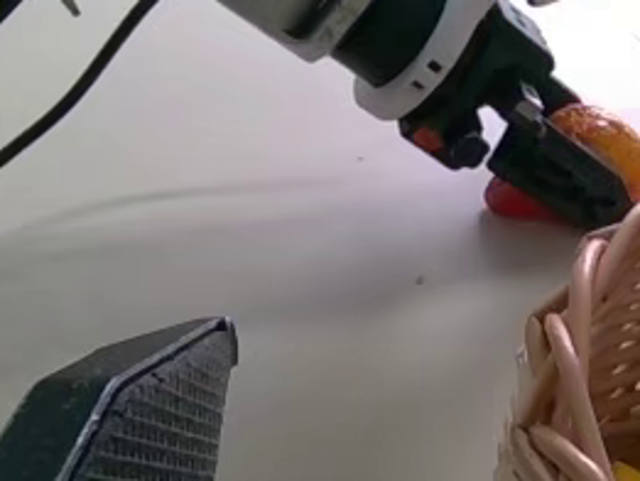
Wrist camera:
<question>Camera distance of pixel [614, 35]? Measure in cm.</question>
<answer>About 61.0 centimeters.</answer>
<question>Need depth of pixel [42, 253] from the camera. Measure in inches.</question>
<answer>About 14.7 inches.</answer>
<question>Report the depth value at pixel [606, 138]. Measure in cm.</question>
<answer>About 38.6 centimeters.</answer>
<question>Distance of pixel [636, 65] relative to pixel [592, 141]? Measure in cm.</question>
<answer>About 21.8 centimeters.</answer>
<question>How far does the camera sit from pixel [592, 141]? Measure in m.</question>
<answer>About 0.384 meters.</answer>
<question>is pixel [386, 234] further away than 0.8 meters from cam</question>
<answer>No.</answer>
